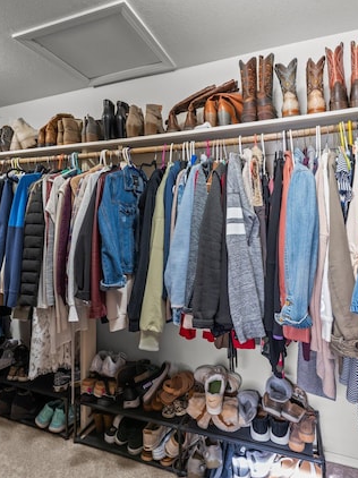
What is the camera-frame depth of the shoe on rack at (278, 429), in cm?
143.2
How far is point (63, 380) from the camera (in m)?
1.941
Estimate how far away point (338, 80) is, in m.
1.331
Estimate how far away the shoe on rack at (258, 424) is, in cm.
146.0
